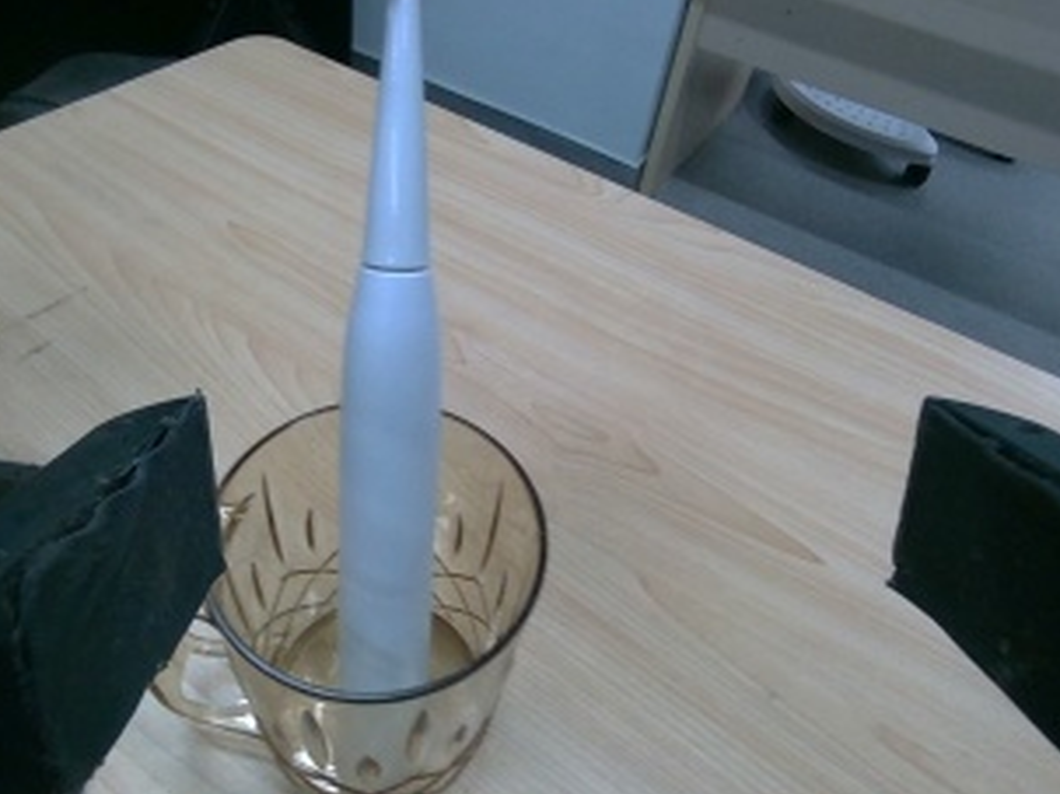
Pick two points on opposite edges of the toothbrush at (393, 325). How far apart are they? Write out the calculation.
True size ≈ 1.9 cm
Endpoints: (348, 325), (435, 325)
Apparent size = 435 - 348 = 87 px
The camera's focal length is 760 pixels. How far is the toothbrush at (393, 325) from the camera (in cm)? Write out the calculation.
Depth = focal length × true size / apparent size = 760 × 1.9 / 87 = 16.6 cm
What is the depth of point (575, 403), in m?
0.341
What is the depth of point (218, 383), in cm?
32.8
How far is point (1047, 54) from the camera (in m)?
1.058
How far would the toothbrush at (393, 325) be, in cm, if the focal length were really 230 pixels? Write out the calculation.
Depth = focal length × true size / apparent size = 230 × 1.9 / 87 = 5.0 cm
